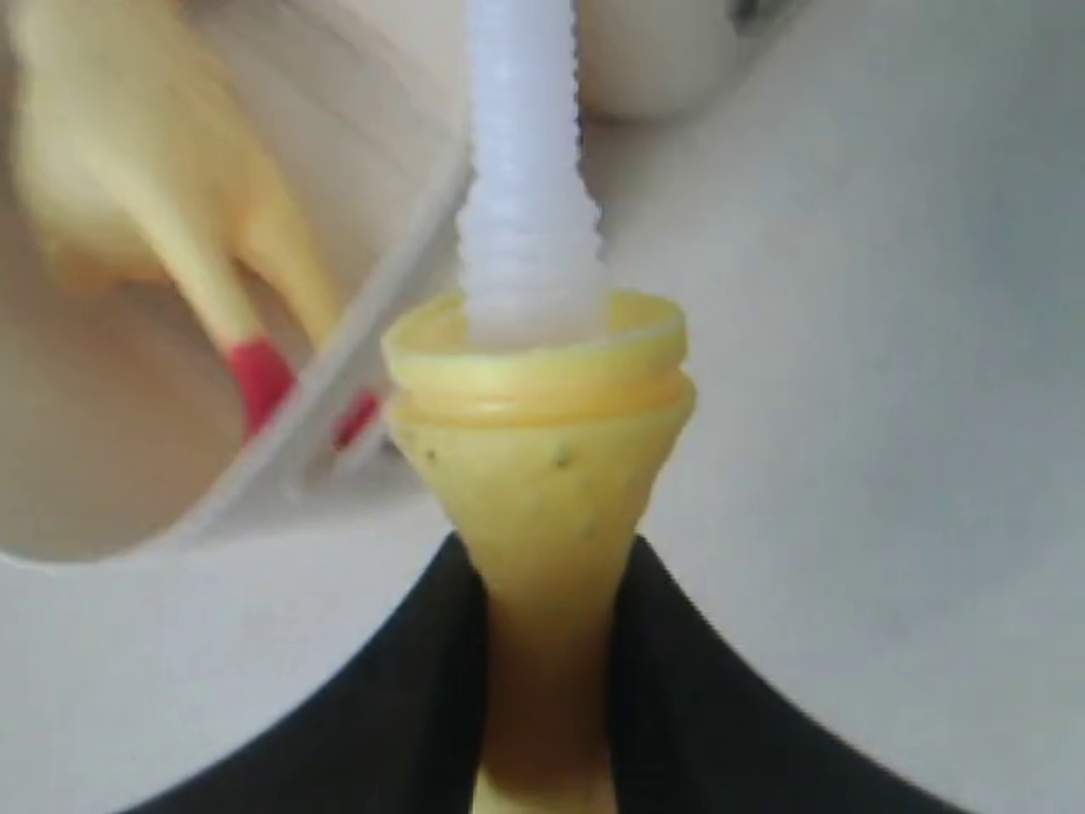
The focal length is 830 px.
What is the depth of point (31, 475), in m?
0.21
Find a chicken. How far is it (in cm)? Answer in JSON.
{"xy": [148, 182], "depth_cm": 25.0}
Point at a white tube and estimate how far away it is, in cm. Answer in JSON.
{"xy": [533, 280], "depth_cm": 9.1}
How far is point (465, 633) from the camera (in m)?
0.09
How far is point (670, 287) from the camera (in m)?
0.29
